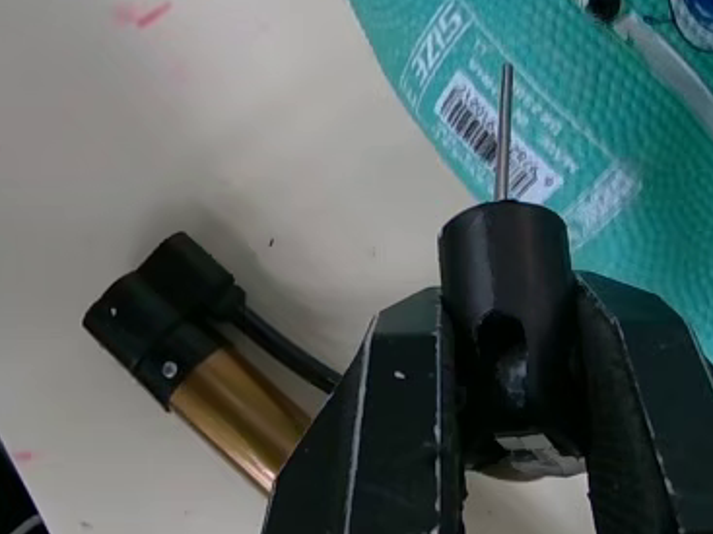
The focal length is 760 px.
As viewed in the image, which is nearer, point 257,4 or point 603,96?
point 603,96

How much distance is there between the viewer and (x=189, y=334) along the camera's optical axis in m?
0.245

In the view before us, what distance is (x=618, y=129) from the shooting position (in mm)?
134

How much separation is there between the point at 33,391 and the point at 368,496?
0.256m

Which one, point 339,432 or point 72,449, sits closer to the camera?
point 339,432

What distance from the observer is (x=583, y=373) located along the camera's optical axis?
87 millimetres

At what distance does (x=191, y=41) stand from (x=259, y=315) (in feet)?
0.315

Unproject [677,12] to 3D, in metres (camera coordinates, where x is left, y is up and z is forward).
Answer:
(-0.056, 0.044, 0.126)

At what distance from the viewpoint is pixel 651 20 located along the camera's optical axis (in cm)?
12.7

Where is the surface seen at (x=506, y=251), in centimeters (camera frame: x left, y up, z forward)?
(-1.8, 0.2, 9.2)

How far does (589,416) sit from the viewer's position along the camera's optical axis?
85 mm

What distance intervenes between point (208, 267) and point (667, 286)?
154mm

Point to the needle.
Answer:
[506, 131]

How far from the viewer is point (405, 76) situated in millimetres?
163

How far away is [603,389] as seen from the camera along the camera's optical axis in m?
0.080

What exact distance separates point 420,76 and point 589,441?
0.097 meters

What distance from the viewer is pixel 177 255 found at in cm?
25.0

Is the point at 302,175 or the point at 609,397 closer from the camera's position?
the point at 609,397
